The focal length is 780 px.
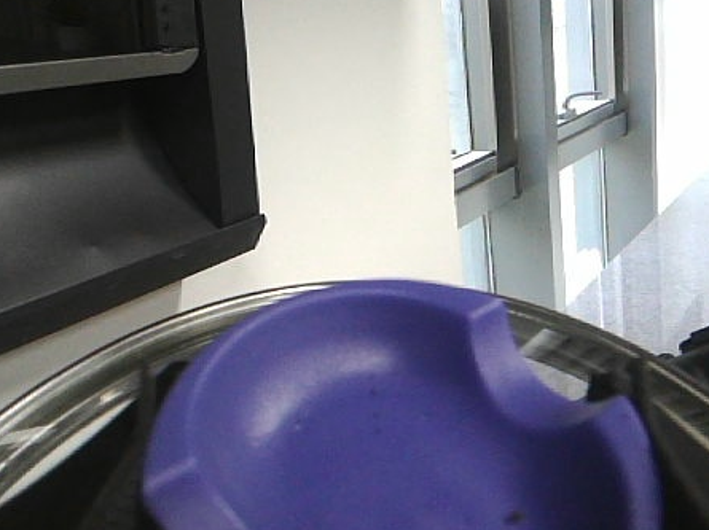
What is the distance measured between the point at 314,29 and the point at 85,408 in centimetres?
56.9

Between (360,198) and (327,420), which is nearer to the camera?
(327,420)

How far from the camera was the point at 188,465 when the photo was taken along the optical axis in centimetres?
9.2

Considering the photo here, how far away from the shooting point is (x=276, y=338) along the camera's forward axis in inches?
4.37

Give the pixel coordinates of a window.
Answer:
(556, 86)

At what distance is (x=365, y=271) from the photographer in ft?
2.385

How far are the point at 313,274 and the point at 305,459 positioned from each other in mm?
562

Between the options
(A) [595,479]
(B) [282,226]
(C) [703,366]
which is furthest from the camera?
(B) [282,226]

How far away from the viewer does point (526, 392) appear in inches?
4.25

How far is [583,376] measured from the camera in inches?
7.46

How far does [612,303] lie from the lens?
1.172 meters

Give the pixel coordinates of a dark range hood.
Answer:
(48, 86)

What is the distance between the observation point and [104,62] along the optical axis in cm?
40.1

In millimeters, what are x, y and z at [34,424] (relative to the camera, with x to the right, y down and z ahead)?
(-35, 17, 91)

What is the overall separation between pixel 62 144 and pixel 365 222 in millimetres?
330

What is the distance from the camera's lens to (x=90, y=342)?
482 millimetres

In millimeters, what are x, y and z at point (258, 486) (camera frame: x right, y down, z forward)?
(-11, 26, 98)

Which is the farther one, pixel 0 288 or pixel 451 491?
pixel 0 288

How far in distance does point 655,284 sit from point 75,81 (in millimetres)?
1045
